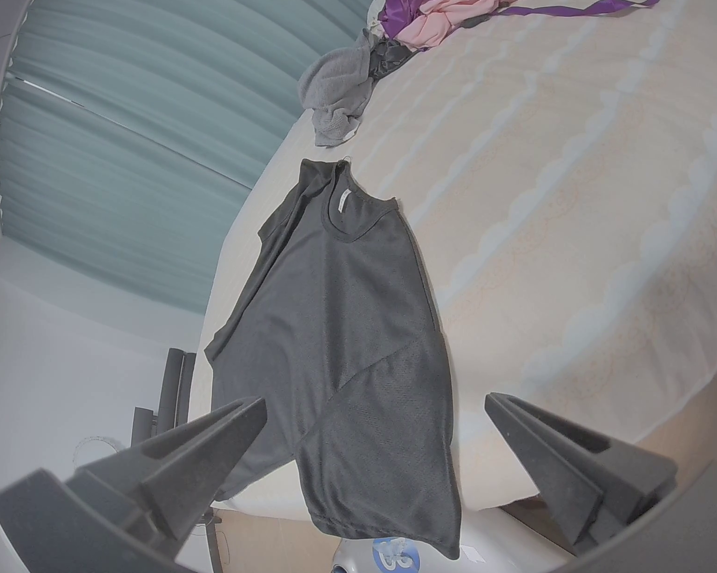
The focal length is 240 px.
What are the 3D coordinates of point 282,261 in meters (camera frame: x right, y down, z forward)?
(-0.130, -0.043, 0.404)

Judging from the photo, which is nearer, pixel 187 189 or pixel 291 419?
pixel 291 419

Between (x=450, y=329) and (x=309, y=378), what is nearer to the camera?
(x=450, y=329)

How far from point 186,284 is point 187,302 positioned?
11.41 inches

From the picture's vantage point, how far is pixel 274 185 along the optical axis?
757 mm

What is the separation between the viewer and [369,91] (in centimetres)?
40.6

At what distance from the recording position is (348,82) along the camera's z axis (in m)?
0.380

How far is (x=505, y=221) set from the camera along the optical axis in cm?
13.8

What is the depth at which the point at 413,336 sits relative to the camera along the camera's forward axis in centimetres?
16.1

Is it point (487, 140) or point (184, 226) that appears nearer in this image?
point (487, 140)

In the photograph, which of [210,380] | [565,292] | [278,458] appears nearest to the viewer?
[565,292]

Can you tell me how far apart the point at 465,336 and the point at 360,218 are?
7.11 inches

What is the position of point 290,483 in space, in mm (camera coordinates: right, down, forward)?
(-74, 208, 210)

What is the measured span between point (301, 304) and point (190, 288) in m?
2.481

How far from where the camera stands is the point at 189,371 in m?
1.983

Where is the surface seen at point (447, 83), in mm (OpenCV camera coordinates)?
(107, -251, 231)

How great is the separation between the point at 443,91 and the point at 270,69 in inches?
57.69

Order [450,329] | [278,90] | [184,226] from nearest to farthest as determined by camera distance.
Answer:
[450,329] → [278,90] → [184,226]

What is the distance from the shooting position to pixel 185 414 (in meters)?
1.697

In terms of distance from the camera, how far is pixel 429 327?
0.154m

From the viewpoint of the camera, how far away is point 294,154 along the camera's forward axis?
720 mm

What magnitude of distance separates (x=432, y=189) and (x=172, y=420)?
250.2 centimetres

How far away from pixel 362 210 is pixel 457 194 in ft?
0.391
